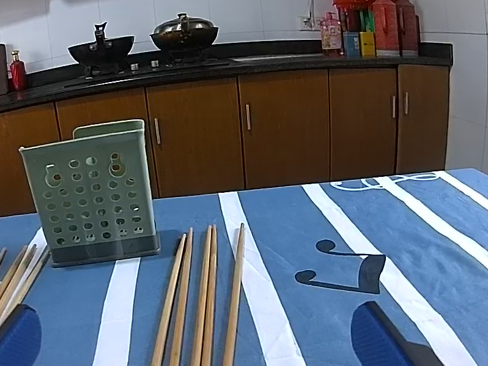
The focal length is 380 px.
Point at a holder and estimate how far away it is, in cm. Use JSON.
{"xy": [95, 197], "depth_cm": 38.9}
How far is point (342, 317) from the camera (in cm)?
29.1
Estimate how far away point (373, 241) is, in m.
0.400
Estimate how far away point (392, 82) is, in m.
1.556
